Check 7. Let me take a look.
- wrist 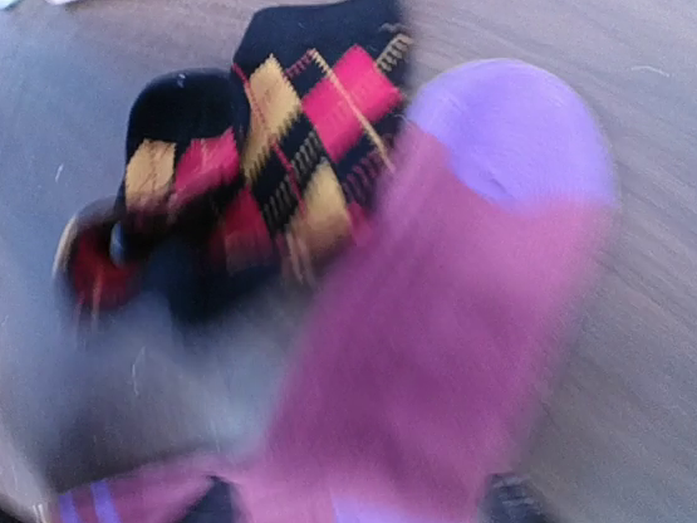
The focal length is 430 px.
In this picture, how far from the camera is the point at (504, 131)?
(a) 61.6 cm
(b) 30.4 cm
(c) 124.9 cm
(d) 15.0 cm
d
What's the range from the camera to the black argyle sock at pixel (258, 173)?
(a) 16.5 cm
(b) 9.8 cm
a
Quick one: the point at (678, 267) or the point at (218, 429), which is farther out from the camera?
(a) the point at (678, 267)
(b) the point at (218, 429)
b
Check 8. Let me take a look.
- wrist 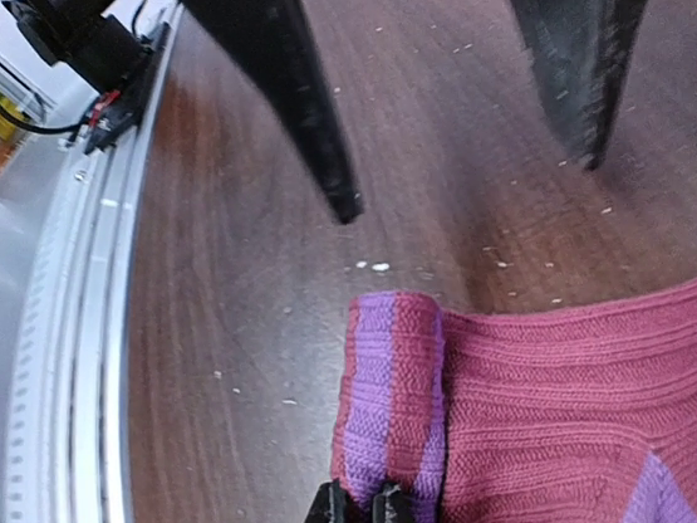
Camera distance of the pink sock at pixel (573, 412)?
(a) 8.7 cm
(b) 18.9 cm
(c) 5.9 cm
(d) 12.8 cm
a
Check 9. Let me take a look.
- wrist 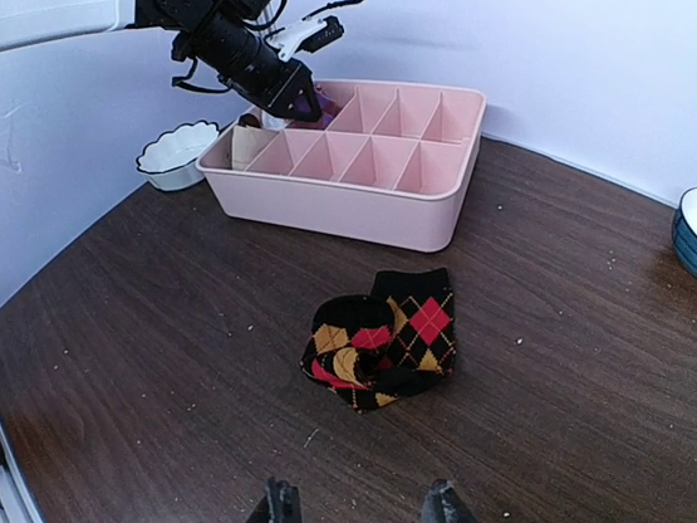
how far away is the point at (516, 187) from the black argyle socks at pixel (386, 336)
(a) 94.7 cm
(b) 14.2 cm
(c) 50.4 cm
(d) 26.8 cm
d
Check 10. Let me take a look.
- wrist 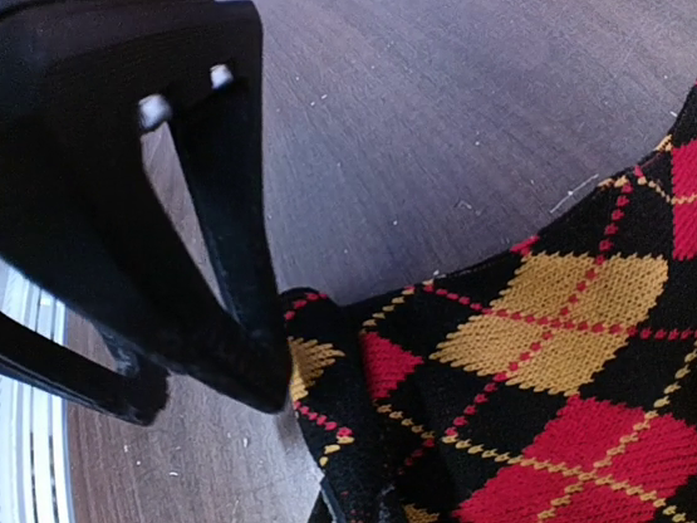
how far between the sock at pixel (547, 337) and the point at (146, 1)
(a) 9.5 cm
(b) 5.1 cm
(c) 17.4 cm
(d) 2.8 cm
a
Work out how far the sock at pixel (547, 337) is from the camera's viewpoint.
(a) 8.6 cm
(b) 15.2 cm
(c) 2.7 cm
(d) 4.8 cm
a
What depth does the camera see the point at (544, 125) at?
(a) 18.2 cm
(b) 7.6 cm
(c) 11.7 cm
c
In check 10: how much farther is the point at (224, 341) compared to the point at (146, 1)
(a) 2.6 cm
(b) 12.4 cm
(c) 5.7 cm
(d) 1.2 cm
a
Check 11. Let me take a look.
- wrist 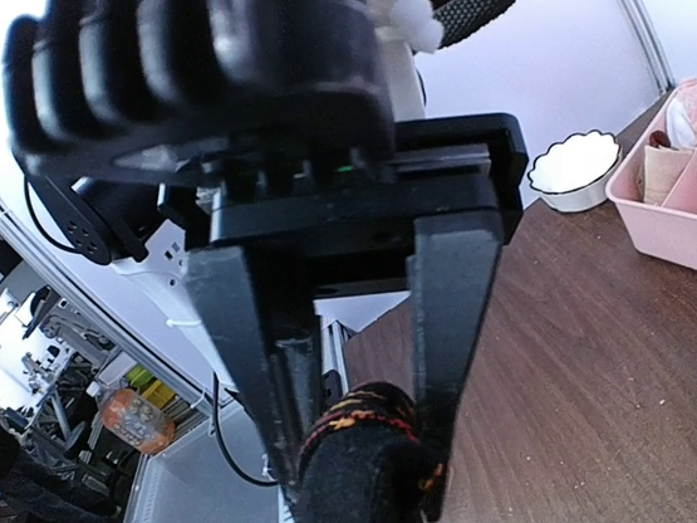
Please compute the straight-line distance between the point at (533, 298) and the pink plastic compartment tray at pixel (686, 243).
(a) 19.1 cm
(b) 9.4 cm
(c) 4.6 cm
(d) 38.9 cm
a
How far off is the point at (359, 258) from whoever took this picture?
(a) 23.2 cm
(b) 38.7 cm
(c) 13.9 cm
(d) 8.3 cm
c
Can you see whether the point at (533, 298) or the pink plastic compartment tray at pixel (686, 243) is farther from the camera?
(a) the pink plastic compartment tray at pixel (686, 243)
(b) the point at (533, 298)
b
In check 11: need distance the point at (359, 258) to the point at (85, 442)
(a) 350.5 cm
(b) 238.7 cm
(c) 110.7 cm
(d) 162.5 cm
a
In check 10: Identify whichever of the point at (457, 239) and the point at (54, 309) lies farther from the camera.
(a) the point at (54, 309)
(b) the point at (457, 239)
a
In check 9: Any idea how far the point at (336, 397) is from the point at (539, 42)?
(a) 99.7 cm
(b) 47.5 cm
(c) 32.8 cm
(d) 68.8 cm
b
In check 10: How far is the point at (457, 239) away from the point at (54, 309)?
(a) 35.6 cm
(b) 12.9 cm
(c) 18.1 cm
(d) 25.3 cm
d
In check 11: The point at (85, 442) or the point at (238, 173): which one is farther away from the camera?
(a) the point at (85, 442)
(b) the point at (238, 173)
a
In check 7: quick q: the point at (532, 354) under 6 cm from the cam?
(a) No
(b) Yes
a
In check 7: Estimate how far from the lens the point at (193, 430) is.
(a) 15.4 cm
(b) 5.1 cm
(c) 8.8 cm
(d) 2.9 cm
a
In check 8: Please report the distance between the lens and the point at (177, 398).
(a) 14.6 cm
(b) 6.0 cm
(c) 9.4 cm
a
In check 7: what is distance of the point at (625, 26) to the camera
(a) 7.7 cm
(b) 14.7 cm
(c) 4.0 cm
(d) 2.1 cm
b
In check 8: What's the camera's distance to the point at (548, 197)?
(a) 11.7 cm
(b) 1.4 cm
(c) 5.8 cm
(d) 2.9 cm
a
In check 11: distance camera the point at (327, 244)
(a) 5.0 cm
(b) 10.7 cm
b
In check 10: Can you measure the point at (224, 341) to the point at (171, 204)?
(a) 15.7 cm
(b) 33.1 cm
a
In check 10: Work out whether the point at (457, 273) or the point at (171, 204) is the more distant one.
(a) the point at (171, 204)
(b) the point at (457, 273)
a
